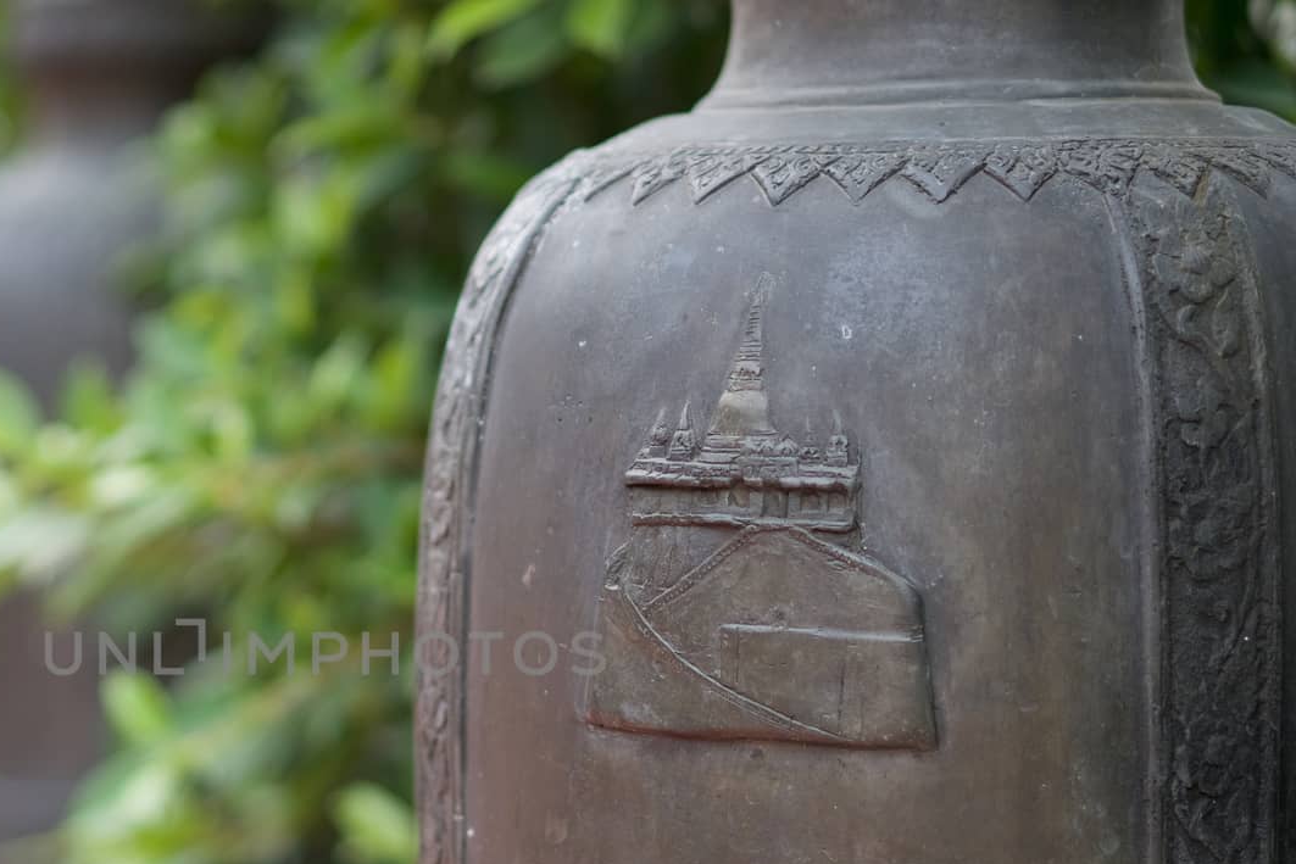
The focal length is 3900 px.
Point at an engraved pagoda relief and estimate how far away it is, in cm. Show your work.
Location: (755, 587)
Edge pixels: (762, 276), (805, 740)
Apparent size = √((805 − 762)² + (740 − 276)²) = 466 px
Actual size ≈ 19.1 cm
Depth = focal length × actual size ÷ apparent size = 3900 × 19.1 ÷ 466 = 159.8 cm
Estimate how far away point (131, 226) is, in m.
2.435
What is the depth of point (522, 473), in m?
1.663
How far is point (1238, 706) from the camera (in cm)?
158.7
